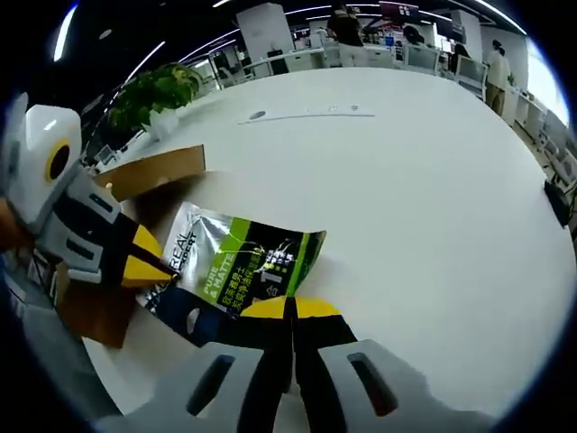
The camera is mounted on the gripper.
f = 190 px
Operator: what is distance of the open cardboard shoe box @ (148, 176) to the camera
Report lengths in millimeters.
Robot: 167
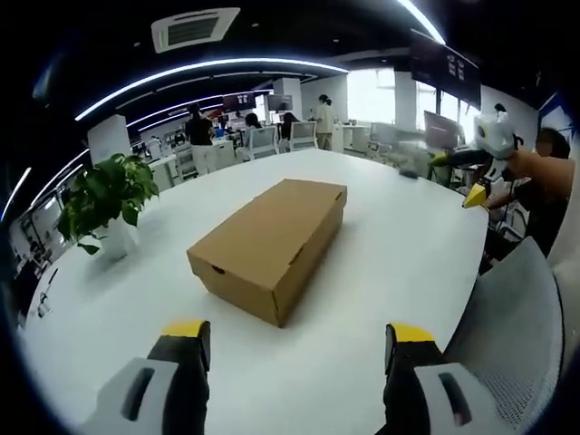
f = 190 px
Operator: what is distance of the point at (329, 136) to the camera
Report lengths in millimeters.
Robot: 3304
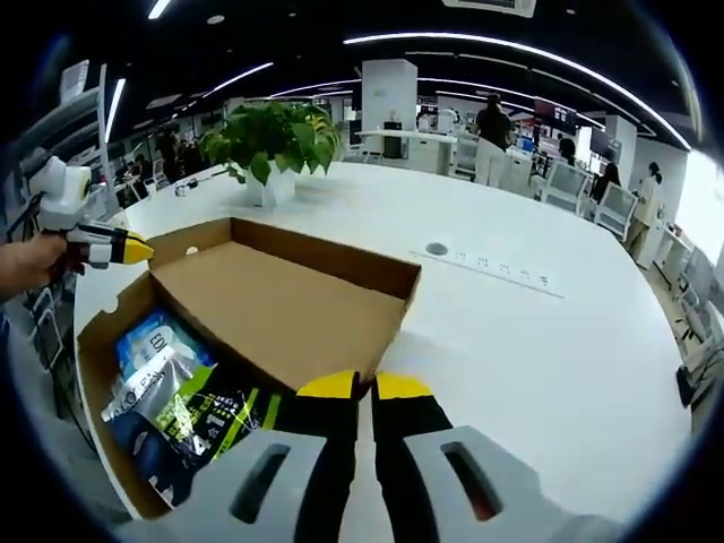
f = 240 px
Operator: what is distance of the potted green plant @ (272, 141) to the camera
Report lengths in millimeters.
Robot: 468
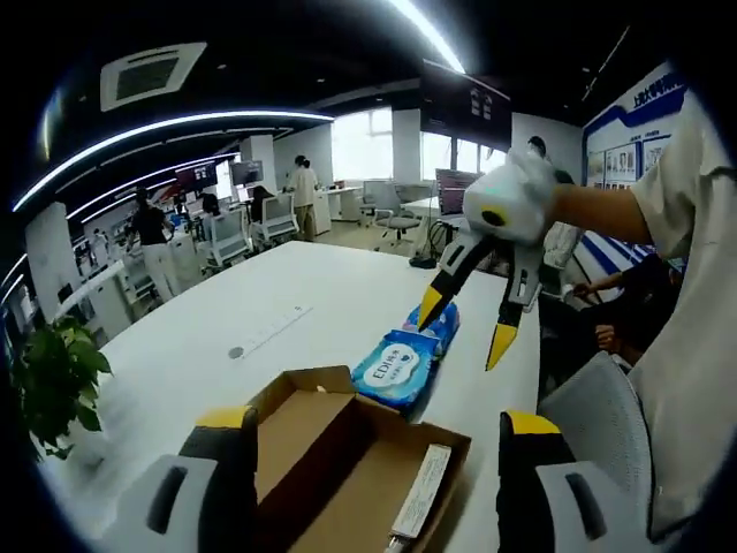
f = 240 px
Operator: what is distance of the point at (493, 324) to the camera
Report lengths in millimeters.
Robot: 546
